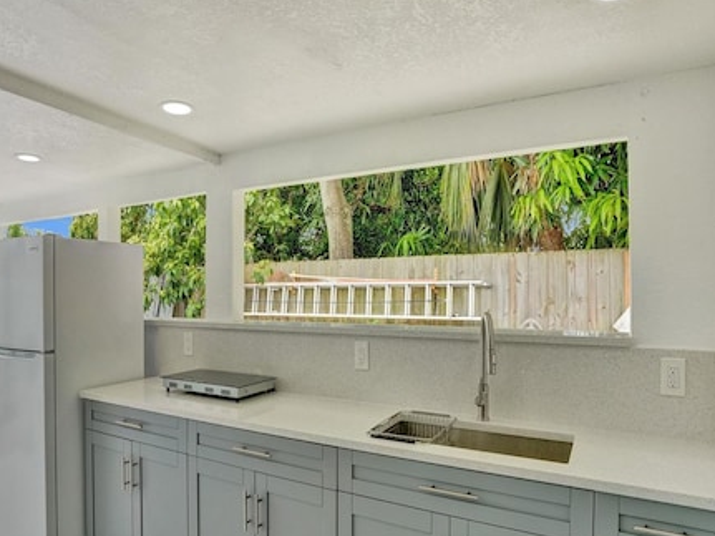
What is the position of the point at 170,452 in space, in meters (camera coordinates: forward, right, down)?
(2.20, -0.86, 0.84)

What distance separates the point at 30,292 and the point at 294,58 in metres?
1.71

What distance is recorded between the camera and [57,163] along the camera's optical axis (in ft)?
10.2

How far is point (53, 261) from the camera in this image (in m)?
2.38

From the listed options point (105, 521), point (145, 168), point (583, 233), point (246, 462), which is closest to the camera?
point (246, 462)

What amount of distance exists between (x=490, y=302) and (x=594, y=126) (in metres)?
1.33

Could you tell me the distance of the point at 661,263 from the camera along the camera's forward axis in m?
2.07

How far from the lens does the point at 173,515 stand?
7.13ft

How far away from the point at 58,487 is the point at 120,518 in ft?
1.13

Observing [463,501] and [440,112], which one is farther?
[440,112]

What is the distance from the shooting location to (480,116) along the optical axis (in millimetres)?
2387

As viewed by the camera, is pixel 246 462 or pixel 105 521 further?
pixel 105 521

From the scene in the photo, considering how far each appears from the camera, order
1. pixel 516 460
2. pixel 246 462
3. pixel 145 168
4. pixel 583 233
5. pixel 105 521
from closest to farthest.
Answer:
pixel 516 460 < pixel 246 462 < pixel 105 521 < pixel 145 168 < pixel 583 233

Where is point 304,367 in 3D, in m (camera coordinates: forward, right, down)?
(2.68, -0.29, 0.53)

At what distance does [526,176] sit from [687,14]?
2.67 m

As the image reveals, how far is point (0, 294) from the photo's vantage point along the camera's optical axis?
249cm

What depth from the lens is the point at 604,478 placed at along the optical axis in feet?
4.91

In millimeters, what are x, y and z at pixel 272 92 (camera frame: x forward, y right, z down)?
(2164, -366, -742)

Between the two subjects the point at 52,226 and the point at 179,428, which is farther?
the point at 52,226

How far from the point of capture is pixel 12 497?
2.35 metres

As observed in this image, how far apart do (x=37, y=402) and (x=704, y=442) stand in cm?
280

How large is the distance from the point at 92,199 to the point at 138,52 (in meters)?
2.31

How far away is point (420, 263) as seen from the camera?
348 cm
